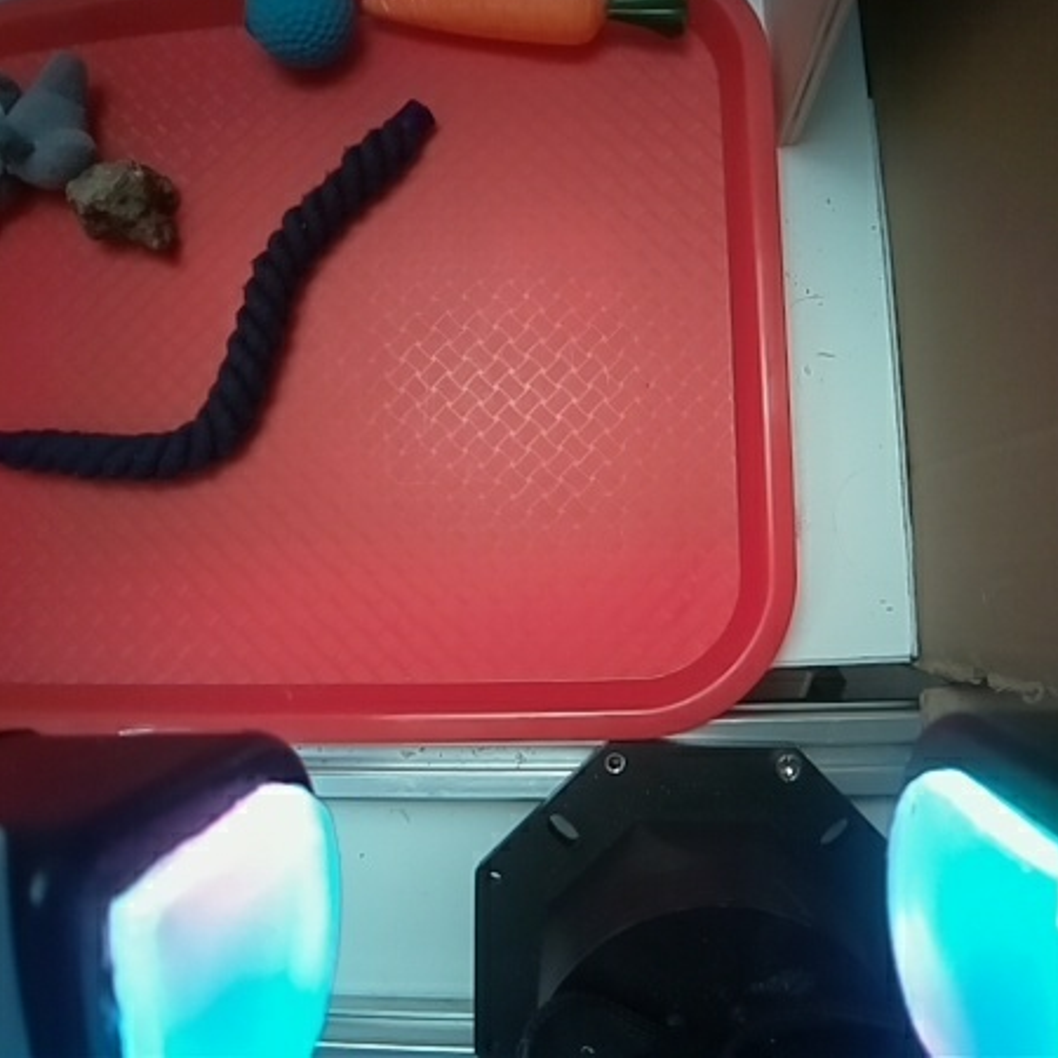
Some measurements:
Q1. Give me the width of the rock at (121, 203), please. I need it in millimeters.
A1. Maybe 38 millimeters.

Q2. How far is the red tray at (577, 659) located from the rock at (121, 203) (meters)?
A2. About 0.238 meters apart.

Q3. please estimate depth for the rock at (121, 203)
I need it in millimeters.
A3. The camera is 276 millimeters from the rock at (121, 203).

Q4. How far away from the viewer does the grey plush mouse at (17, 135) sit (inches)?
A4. That's 10.9 inches.

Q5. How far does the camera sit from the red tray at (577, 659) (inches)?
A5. That's 11.0 inches.

